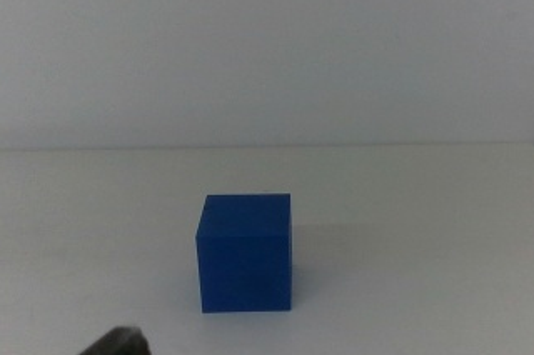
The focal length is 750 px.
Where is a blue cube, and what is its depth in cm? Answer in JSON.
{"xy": [244, 252], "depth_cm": 40.7}
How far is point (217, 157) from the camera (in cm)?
63.5
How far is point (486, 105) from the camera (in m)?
0.65
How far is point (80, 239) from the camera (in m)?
0.51
